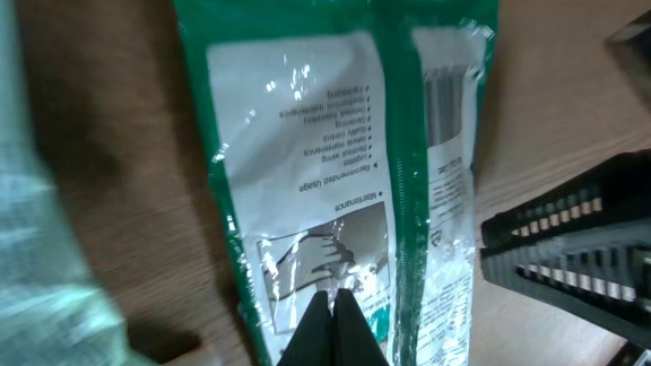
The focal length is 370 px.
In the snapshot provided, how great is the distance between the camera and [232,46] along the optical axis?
4.11 inches

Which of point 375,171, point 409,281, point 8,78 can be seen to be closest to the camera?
point 8,78

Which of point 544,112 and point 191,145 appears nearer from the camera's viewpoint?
point 191,145

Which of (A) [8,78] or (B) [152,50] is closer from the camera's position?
(A) [8,78]

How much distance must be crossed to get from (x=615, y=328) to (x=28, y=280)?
0.662 ft

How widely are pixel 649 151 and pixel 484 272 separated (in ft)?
0.320

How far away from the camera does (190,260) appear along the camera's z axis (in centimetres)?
12.7

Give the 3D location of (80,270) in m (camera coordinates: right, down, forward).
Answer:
(-0.061, 0.022, 0.093)

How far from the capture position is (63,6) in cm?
9.2

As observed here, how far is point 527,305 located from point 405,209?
0.208 meters

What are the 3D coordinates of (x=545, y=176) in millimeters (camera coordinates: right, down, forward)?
(157, -4, 255)

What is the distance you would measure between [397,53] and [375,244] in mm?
74

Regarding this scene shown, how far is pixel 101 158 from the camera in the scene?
0.105 meters

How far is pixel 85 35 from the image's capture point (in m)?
0.096

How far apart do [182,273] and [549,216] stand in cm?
17.6

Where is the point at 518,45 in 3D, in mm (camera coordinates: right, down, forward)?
(108, -77, 201)

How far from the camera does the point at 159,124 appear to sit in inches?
4.38

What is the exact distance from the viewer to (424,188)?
0.156m

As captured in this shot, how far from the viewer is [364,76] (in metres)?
0.130

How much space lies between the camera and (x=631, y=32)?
0.140 metres

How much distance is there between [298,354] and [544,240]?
13.6cm

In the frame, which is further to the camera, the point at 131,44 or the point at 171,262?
the point at 171,262

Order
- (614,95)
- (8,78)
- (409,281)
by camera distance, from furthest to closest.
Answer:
(614,95)
(409,281)
(8,78)
